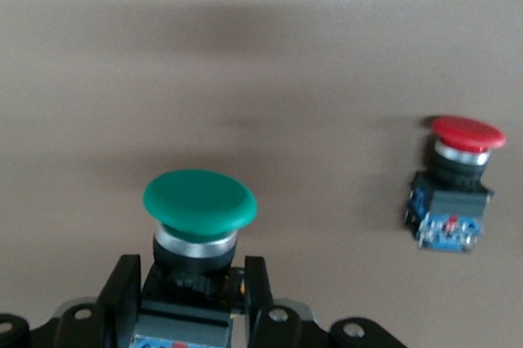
If I flick the red-capped button at (464, 135) sideways toward whichever left-or-right border of the image is farthest, does it go left or right?
=> left
If I poke the left side of the red-capped button at (464, 135), as seen in the image, does it move closer to the green-capped button at (201, 202)?
=> no
